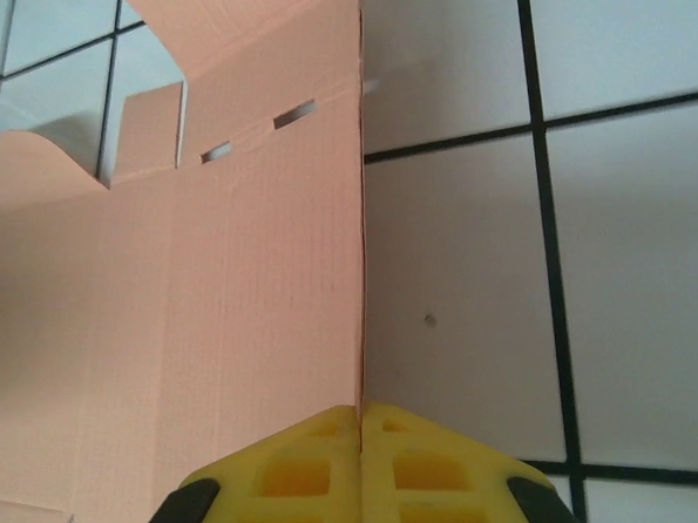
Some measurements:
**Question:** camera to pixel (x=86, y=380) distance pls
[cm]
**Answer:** 20.2 centimeters

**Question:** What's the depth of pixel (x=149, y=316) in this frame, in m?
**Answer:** 0.193 meters

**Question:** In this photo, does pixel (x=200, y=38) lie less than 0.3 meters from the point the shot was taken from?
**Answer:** yes

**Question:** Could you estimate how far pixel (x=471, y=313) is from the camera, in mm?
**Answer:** 142 millimeters

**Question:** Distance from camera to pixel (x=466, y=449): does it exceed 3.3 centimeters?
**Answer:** yes

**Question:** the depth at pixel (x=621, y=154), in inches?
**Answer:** 5.3 inches

